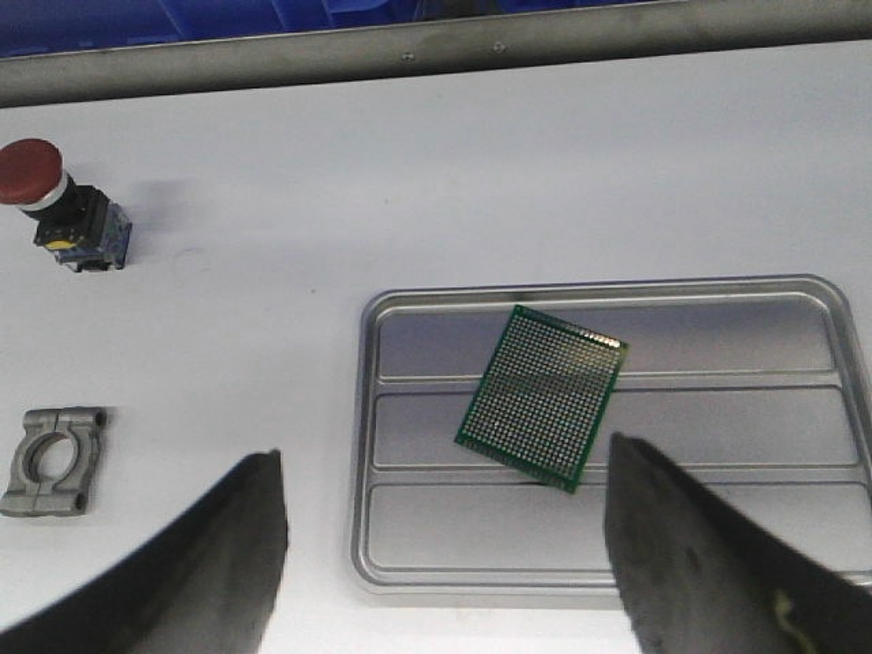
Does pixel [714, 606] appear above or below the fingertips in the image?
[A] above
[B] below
[B] below
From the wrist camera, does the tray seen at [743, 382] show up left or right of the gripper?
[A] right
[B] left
[A] right
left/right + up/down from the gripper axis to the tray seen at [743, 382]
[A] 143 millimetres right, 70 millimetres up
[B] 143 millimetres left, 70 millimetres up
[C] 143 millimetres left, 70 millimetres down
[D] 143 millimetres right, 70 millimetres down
[D] 143 millimetres right, 70 millimetres down
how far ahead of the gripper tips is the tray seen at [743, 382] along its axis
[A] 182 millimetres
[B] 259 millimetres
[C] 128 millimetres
[A] 182 millimetres
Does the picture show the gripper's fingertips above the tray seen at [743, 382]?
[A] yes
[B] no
[B] no
